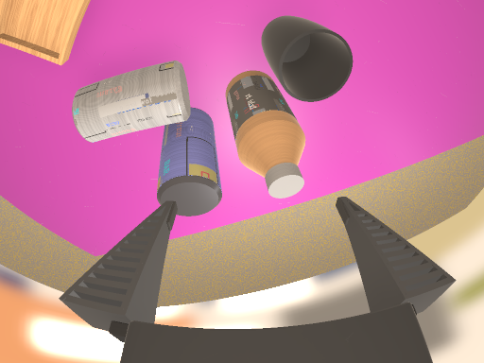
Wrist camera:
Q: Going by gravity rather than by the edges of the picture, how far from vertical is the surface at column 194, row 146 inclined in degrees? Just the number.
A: 0
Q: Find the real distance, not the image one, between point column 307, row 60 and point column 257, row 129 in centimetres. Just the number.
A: 12.1
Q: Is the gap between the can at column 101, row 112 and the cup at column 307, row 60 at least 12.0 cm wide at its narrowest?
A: no
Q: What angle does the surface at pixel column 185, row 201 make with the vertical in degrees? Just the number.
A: 90
